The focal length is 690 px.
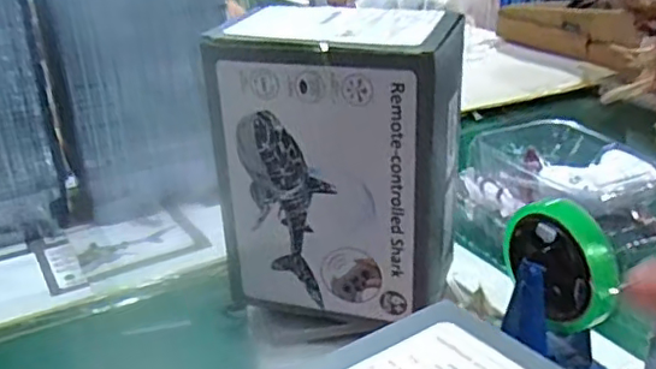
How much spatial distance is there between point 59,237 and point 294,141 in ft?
1.586

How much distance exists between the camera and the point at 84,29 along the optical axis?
0.737m

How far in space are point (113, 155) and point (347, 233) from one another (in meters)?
0.426

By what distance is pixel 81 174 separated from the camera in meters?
0.809

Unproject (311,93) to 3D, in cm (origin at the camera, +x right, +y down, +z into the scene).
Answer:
(-1.0, -5.6, 42.5)

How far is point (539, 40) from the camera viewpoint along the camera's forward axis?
4.979 ft

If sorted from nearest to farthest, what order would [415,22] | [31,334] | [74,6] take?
[415,22]
[31,334]
[74,6]

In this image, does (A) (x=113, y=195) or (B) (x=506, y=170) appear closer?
(B) (x=506, y=170)

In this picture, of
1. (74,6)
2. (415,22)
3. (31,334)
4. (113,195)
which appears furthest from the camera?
(113,195)

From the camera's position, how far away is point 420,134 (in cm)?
41.0

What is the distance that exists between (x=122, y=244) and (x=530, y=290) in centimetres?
48.4

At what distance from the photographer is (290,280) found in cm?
49.0

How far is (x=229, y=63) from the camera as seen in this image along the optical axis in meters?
0.433

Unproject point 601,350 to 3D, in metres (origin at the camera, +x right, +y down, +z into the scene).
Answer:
(0.233, 0.142, 0.577)

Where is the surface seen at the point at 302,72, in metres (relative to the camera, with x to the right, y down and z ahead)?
(-0.015, -0.068, 0.422)

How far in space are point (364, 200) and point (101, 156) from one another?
44.7 centimetres

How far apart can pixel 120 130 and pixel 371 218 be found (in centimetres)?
43.8

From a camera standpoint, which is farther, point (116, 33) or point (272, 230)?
point (116, 33)

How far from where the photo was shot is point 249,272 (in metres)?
0.500

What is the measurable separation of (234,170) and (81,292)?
0.316m

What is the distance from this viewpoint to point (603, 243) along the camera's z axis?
436mm

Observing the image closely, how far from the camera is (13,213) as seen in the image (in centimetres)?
76.8

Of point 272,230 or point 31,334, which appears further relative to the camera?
point 31,334
